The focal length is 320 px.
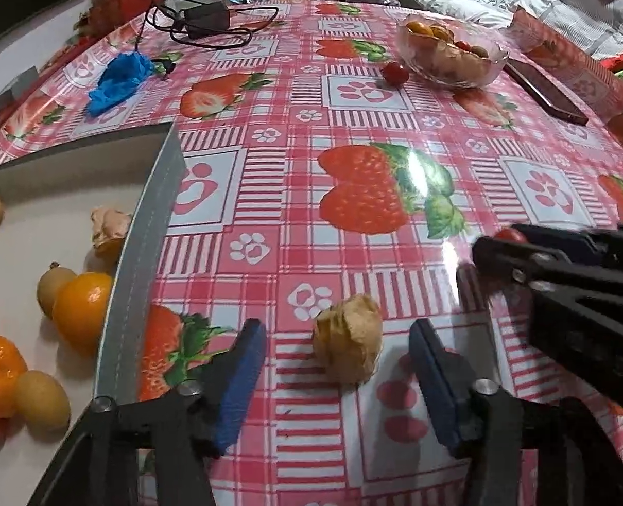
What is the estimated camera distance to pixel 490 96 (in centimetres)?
26.2

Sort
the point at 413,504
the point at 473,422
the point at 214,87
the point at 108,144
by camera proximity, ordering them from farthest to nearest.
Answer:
the point at 214,87 > the point at 108,144 > the point at 413,504 > the point at 473,422

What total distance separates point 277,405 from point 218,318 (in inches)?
1.75

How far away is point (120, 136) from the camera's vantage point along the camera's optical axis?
0.162 m

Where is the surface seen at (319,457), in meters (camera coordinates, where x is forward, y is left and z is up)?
(0.098, -0.002, -0.074)

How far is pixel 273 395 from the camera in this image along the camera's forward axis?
0.112 metres

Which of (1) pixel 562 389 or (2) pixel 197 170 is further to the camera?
(2) pixel 197 170

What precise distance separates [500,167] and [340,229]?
0.438 feet

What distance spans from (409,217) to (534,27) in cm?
61.0

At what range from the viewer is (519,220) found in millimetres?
163

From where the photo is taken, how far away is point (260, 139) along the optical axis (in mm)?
200

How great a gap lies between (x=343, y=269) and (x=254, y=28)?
1.394ft

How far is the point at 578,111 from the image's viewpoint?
259 millimetres

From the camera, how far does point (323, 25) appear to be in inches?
14.95

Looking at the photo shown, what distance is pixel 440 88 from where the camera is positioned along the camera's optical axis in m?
0.262

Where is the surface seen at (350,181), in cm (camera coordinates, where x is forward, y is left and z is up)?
(17.8, -2.2, 4.1)

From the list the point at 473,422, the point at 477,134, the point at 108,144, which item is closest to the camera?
the point at 473,422

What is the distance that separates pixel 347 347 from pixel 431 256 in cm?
7.4

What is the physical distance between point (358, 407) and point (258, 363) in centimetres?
4.1

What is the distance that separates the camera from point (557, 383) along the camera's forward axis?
105mm

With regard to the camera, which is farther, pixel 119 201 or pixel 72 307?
pixel 119 201

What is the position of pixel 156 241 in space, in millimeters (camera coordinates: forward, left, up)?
(140, 75, 5)

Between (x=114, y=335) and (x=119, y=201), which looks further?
(x=119, y=201)
